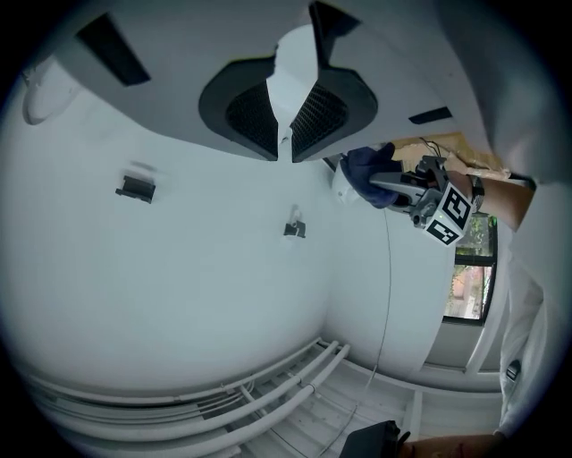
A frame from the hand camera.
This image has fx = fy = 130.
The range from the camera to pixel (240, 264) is 884 millimeters.
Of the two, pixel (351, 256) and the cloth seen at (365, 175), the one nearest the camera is the cloth seen at (365, 175).
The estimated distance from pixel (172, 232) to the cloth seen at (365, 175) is 846 millimeters.
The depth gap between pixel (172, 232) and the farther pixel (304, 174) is 695 millimeters.
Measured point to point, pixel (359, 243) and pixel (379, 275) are 474 millimeters apart.
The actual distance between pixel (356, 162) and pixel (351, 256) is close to 1749 millimeters.
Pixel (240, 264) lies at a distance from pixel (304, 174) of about 1012 millimeters.
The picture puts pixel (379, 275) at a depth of 1411 millimeters.
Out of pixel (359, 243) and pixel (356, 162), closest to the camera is pixel (356, 162).
